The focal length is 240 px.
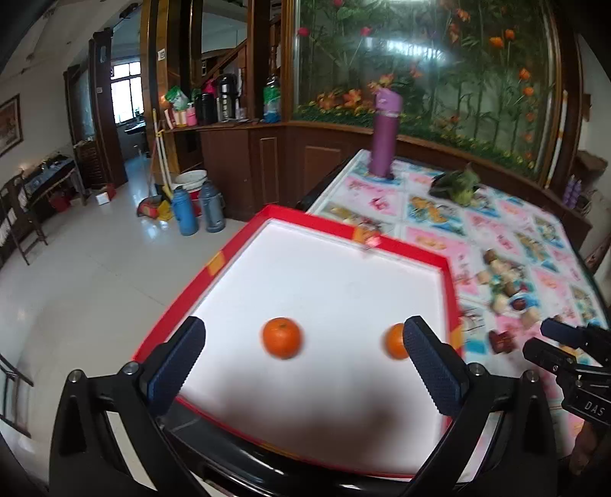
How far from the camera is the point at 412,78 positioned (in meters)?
0.953

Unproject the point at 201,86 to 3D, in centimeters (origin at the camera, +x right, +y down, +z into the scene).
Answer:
(-84.5, -137.3, 146.4)

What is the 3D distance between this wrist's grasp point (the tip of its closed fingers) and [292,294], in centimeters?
11.0

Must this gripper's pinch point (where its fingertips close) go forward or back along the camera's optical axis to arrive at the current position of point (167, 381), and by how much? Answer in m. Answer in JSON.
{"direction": "back", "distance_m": 0.065}

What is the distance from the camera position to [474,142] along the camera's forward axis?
1019 mm

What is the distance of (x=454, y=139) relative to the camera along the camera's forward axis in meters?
1.064

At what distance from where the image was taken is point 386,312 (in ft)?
0.748

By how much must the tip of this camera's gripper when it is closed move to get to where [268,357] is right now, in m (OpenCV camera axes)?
(-0.029, 0.054, 0.053)

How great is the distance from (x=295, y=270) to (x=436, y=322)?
171 millimetres

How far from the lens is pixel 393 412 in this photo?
0.481 feet

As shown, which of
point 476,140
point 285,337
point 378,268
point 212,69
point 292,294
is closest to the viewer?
point 285,337

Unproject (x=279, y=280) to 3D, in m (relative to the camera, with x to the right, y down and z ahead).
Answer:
(-0.025, 0.030, 0.254)

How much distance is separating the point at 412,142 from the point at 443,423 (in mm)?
1332

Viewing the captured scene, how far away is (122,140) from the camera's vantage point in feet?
8.738

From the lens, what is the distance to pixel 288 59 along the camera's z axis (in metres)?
1.067

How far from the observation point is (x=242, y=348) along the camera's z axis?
187mm

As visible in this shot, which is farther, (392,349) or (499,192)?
(499,192)

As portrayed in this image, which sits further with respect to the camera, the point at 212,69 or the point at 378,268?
the point at 212,69

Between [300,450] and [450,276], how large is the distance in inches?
9.65

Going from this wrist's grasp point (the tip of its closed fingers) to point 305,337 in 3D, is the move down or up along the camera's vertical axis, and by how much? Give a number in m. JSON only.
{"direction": "down", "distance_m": 0.042}

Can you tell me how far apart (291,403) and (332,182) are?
41.2cm

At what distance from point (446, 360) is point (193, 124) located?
1806 mm

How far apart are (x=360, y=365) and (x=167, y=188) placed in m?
2.094

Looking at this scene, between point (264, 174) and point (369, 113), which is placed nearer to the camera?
point (369, 113)

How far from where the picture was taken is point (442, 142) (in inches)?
43.42

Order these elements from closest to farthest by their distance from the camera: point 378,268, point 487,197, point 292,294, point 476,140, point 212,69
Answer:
point 292,294
point 378,268
point 487,197
point 476,140
point 212,69

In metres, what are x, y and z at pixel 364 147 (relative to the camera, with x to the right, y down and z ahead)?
(0.361, -0.608, 1.244)
